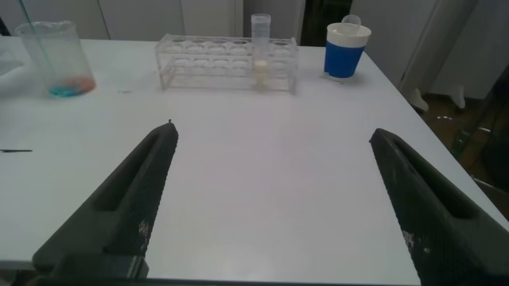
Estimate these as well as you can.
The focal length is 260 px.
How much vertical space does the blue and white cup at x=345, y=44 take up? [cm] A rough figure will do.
About 9 cm

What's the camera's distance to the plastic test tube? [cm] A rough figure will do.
About 41 cm

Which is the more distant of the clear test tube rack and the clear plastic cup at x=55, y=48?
The clear test tube rack

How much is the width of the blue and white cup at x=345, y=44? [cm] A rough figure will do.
About 6 cm

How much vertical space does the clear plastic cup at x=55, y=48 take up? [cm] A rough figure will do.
About 10 cm

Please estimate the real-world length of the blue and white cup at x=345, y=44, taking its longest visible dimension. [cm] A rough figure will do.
About 10 cm

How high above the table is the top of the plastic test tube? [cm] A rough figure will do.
About 11 cm

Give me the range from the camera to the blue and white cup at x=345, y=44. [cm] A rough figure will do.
About 45 cm

